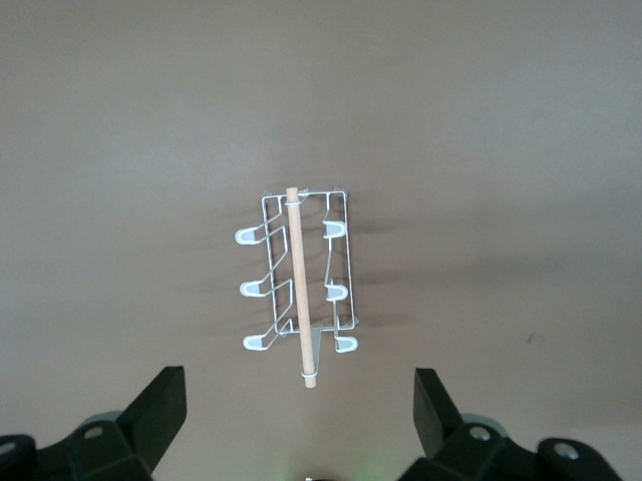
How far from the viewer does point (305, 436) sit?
2.289ft

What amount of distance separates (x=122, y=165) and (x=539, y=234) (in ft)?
2.246

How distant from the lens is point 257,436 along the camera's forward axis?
701 mm

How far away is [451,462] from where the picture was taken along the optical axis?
87 mm

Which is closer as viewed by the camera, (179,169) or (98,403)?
(179,169)

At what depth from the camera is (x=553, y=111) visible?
1.948 feet

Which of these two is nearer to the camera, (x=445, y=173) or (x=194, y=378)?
(x=445, y=173)

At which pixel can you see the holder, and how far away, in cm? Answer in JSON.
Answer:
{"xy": [297, 285], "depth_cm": 46.7}

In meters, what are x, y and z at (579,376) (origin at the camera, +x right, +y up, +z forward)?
(0.439, -0.226, 0.663)

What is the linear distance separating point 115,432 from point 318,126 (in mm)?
559

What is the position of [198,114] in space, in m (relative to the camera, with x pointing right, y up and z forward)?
(-0.199, 0.206, 0.612)

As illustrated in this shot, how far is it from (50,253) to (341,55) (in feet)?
1.908

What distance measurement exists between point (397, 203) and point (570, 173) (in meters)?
0.275

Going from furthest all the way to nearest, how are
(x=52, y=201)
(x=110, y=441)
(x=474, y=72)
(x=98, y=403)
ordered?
(x=98, y=403)
(x=52, y=201)
(x=474, y=72)
(x=110, y=441)

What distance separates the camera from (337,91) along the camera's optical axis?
59.9cm

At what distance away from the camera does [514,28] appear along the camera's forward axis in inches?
22.68

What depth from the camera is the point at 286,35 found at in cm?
58.8

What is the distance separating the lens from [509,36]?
57.8cm
